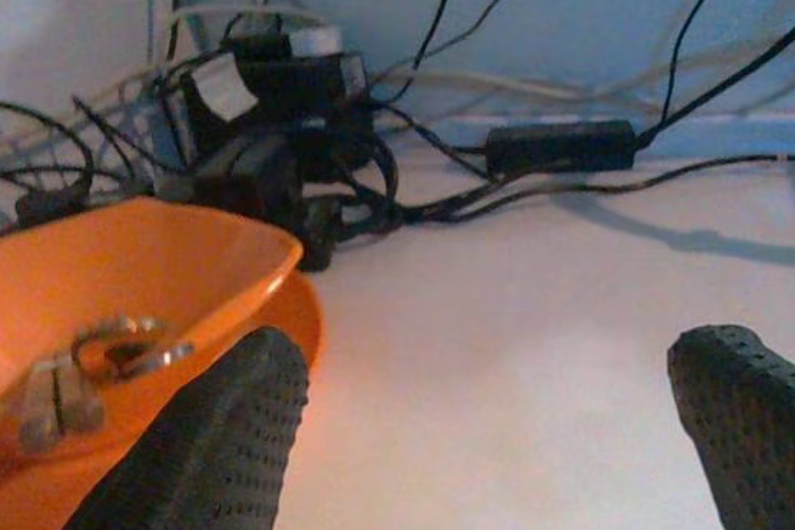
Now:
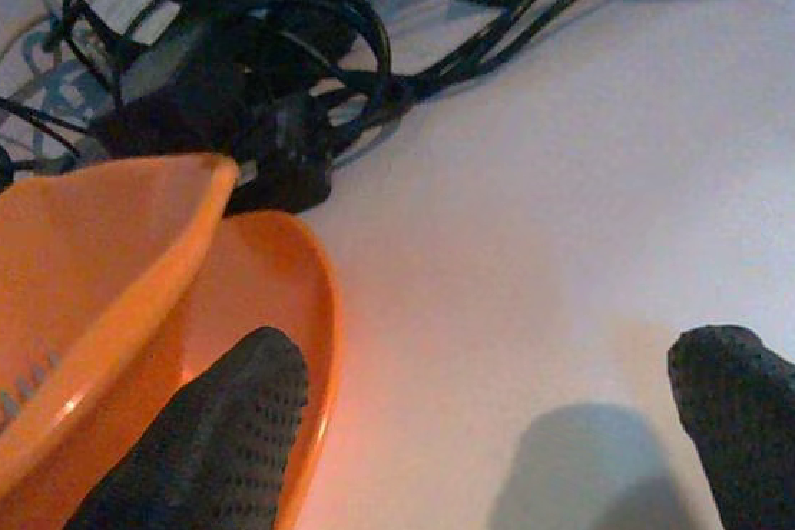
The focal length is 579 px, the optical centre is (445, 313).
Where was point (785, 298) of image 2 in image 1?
[563, 400]
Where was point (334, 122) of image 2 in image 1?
[344, 218]
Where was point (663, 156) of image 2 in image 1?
[538, 311]
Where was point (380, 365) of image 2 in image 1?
[339, 381]
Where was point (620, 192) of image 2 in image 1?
[508, 324]
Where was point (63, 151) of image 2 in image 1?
[122, 164]
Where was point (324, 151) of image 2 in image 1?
[334, 238]
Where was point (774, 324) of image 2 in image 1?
[552, 410]
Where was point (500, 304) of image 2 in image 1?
[420, 366]
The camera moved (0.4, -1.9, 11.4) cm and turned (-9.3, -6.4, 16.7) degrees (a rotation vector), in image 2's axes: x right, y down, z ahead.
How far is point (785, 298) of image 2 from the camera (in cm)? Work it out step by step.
In image 1: (563, 400)
Lens distortion: small
Corrected for the turn = (563, 400) rotated by (9.3, 6.4, -16.7) degrees = (637, 260)
Parallax in x = 637 − 785 = -148 px
Pixels from centre = 637 − 445 = 192 px
Depth = (focal length × move right − pixels from centre × move ahead) ÷ parallax = (579 × 0.4 − 192 × 11.4) ÷ (-148) = (231.6 − 2188.8) ÷ (-148) = -1957.2 ÷ (-148) = 13.2 cm
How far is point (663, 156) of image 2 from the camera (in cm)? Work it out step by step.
In image 1: (538, 311)
Lens distortion: small
Corrected for the turn = (538, 311) rotated by (9.3, 6.4, -16.7) degrees = (589, 178)
Parallax in x = 589 − 663 = -74 px
Pixels from centre = 589 − 445 = 144 px
Depth = (focal length × move right − pixels from centre × move ahead) ÷ parallax = (579 × 0.4 − 144 × 11.4) ÷ (-74) = (231.6 − 1641.6) ÷ (-74) = -1410 ÷ (-74) = 19.1 cm
